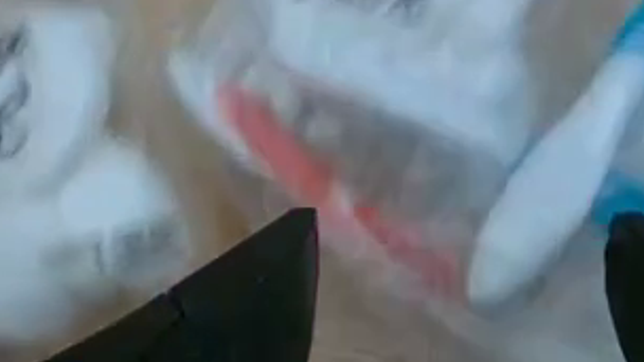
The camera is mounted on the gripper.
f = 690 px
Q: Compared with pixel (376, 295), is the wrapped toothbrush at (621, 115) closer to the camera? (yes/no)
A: Yes
